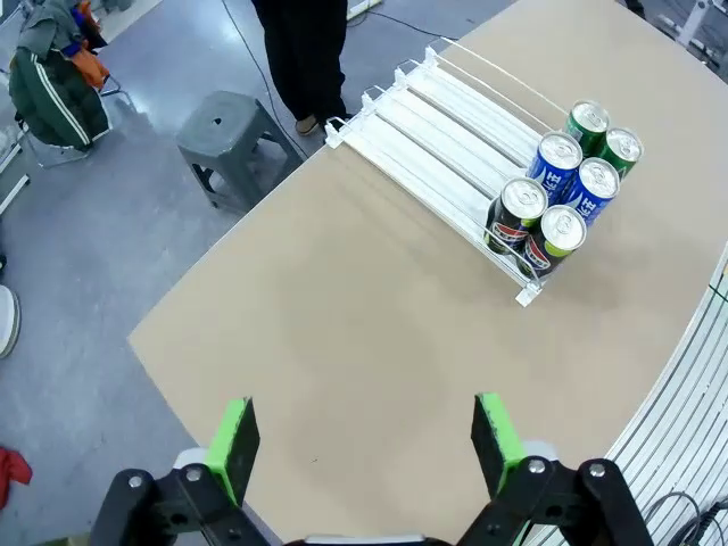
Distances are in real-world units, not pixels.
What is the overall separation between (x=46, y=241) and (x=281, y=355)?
201.0 centimetres

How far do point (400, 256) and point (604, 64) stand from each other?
1.829ft

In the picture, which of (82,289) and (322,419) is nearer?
(322,419)

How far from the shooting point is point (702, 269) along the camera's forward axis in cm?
48.1

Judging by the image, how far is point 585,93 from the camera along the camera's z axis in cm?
59.1

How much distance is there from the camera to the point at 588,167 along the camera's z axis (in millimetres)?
396

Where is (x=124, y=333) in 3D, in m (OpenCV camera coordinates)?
(-1.009, 0.243, 1.496)

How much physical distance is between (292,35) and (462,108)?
0.744m

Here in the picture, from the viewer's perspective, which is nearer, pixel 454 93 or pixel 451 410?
pixel 451 410

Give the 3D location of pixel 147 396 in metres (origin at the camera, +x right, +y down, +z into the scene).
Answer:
(-0.862, 0.476, 1.408)

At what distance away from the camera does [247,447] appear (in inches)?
5.01

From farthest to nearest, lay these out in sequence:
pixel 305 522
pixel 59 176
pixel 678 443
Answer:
pixel 59 176, pixel 678 443, pixel 305 522

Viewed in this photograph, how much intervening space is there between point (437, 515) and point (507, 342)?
0.235m

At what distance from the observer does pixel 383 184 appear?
0.575m

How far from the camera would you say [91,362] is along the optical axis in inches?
57.91

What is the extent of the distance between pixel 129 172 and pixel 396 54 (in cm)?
145.7

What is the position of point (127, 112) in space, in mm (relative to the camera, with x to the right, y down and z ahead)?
(-1346, -928, 1914)

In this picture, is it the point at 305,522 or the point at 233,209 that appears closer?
the point at 305,522

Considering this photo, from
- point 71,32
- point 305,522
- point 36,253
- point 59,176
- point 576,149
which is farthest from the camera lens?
point 59,176

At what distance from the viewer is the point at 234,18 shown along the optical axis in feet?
6.769

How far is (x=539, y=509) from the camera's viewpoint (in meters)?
0.089

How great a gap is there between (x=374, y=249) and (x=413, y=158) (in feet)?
0.494

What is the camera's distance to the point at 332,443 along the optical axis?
47.7 centimetres
